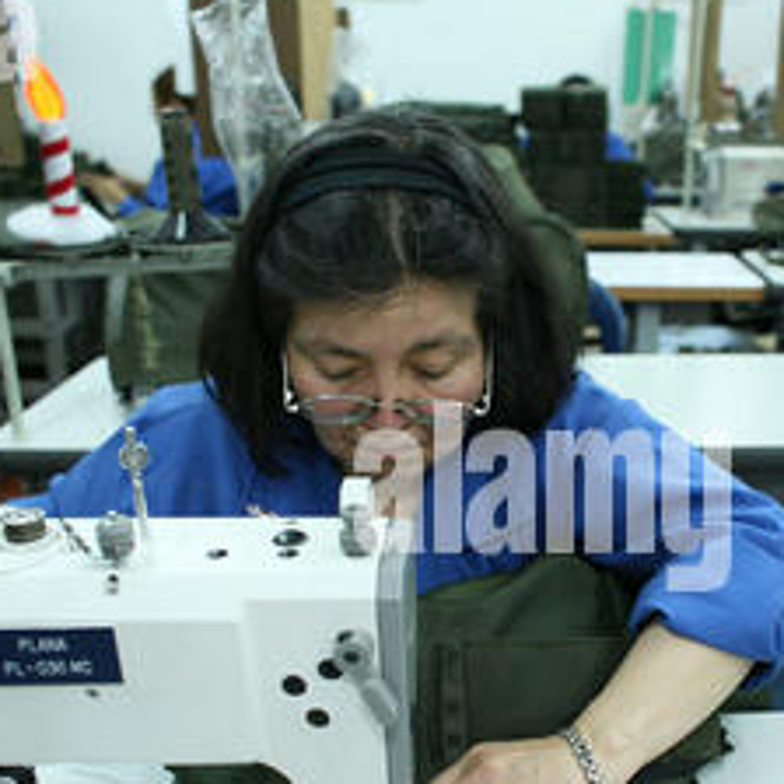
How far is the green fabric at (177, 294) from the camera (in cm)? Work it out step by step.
Opposite edges: (164, 214), (115, 391)
True size ≈ 35.6 cm
Apparent size = √((164 - 115)² + (391 - 214)²) = 184 px
Focal length ≈ 1010 px
Depth = focal length × true size / apparent size = 1010 × 35.6 / 184 = 195.4 cm
